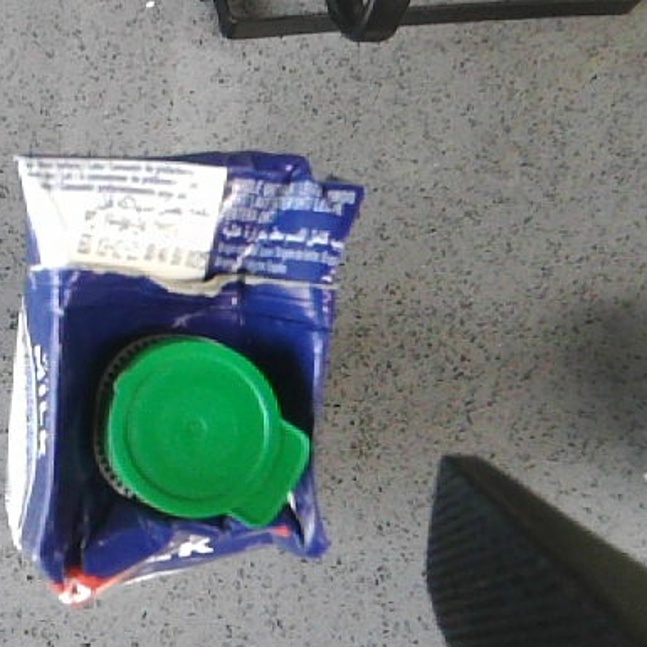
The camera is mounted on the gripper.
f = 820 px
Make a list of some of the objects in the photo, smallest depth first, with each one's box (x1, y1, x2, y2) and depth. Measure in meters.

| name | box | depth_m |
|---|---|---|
| green plastic lid | [103, 336, 309, 526] | 0.153 |
| blue plastic package | [7, 153, 363, 605] | 0.169 |

